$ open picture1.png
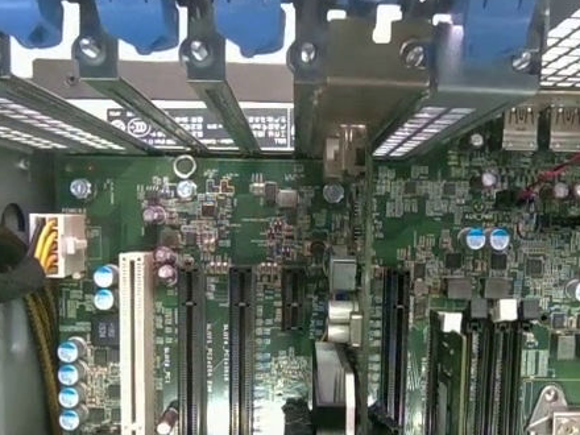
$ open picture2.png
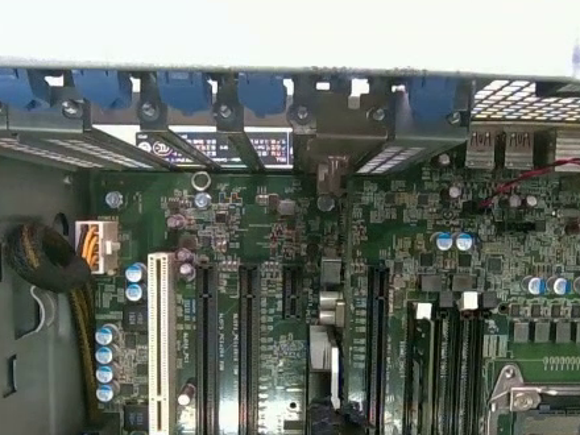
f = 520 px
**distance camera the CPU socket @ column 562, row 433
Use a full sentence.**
From where the picture was taken, the CPU socket @ column 562, row 433 is about 24.3 centimetres away.

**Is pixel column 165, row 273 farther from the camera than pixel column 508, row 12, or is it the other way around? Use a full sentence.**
Checking pixel column 165, row 273 against pixel column 508, row 12, the farther from the camera turns out to be pixel column 165, row 273.

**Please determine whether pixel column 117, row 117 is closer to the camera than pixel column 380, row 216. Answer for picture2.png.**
yep

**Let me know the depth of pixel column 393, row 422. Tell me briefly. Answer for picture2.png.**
Pixel column 393, row 422 is at a depth of 24.5 centimetres.

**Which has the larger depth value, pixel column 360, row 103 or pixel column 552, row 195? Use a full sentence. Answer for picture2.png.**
Comparing pixel column 360, row 103 with pixel column 552, row 195, the object at greater depth is pixel column 552, row 195.

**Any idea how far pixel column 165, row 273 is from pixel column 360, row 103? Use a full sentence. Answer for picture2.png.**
The direct distance between pixel column 165, row 273 and pixel column 360, row 103 works out to 13.3 centimetres.

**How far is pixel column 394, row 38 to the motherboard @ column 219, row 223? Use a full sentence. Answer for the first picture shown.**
Between pixel column 394, row 38 and the motherboard @ column 219, row 223, the distance is 12.4 centimetres.

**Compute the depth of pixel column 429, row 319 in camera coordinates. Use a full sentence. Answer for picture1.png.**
The range from the camera to pixel column 429, row 319 is 20.6 centimetres.

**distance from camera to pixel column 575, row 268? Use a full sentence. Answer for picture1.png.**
The camera is separated from pixel column 575, row 268 by 20.6 centimetres.

